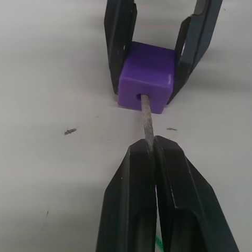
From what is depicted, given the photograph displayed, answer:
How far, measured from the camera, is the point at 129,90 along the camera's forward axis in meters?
0.117

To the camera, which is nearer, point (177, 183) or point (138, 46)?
point (177, 183)

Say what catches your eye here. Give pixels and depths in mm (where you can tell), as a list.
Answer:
- purple block [146, 85]: 111 mm
- lace [146, 123]

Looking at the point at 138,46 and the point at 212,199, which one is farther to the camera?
the point at 138,46

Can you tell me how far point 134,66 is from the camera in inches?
4.51

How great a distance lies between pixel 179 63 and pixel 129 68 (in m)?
0.028

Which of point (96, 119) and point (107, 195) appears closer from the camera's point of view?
point (107, 195)

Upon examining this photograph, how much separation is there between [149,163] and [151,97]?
0.180 feet

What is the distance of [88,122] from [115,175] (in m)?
0.061

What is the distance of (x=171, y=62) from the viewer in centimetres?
11.7

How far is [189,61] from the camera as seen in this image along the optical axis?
11.0 centimetres

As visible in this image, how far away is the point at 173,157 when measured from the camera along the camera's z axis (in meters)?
0.072

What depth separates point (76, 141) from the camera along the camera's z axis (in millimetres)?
122

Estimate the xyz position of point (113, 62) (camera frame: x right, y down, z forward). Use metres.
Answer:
(-0.007, -0.036, 0.115)

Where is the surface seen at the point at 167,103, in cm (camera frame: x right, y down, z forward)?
(2.7, -1.4, 13.2)

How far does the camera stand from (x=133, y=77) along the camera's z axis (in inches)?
4.38

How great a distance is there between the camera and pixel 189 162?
0.074 m
